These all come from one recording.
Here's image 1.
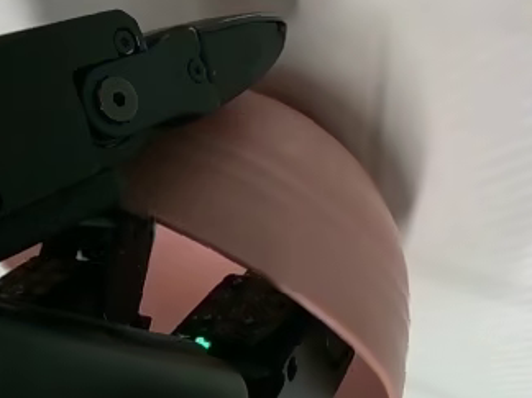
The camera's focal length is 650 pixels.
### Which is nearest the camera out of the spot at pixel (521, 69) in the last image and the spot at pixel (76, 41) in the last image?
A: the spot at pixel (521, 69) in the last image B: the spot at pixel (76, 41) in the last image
B

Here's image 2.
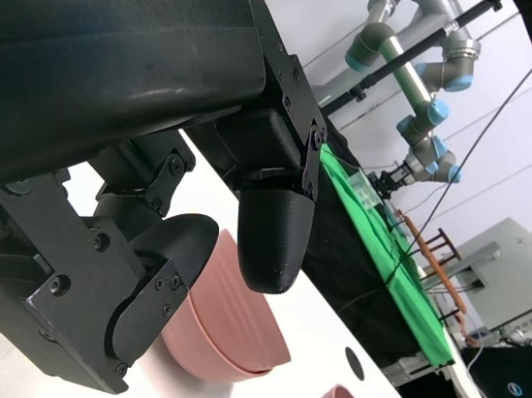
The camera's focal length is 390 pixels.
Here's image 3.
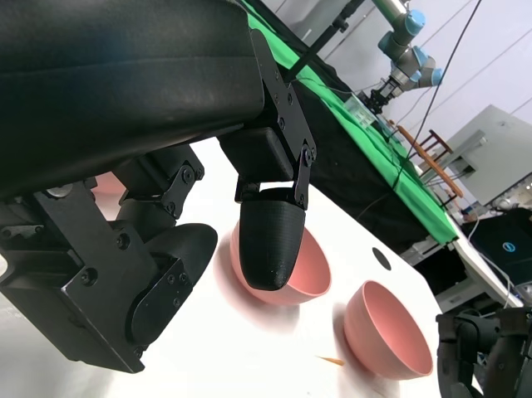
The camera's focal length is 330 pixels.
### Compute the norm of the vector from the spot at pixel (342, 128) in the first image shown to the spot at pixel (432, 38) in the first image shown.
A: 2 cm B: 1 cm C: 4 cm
C

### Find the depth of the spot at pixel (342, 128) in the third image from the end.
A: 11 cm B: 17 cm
B

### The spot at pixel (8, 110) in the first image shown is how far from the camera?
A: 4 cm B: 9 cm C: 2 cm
B

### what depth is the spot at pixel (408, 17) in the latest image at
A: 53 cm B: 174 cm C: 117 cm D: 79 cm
C

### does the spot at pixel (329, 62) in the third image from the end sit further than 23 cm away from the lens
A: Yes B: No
B

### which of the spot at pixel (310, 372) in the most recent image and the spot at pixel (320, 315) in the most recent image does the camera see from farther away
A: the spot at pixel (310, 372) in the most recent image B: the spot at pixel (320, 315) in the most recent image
B

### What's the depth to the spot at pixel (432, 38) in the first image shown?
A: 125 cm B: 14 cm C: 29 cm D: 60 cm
B

